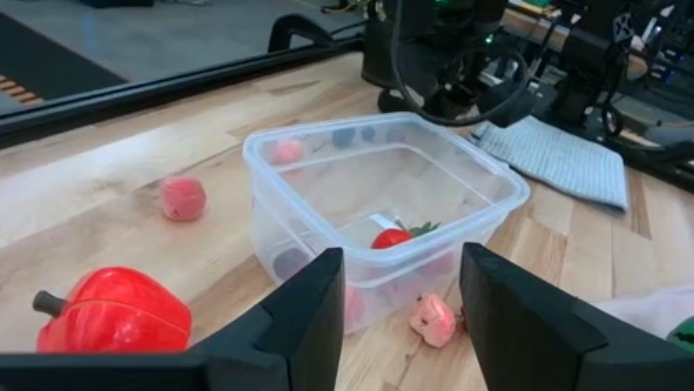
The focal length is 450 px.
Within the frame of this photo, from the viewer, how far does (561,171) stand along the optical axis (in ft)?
1.746

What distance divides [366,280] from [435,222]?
162mm

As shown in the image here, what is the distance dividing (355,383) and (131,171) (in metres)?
0.230

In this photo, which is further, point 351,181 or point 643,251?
point 643,251

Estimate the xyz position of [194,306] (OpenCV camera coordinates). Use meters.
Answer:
(-0.088, 0.064, 0.260)

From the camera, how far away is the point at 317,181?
1.049 ft

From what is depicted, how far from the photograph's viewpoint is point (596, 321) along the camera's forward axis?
6.5 centimetres

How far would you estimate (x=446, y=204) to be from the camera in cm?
35.5

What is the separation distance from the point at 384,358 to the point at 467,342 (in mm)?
62

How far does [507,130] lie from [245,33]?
3128 millimetres

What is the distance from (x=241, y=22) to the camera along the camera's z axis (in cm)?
353.7

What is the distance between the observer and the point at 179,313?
0.212 meters

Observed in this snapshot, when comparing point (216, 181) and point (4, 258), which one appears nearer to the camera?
point (4, 258)

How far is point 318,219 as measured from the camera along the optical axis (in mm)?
216

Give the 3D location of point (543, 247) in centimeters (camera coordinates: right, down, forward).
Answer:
(18.1, 4.7, 40.5)

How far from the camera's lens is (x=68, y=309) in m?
0.190

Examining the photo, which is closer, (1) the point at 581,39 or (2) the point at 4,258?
(2) the point at 4,258
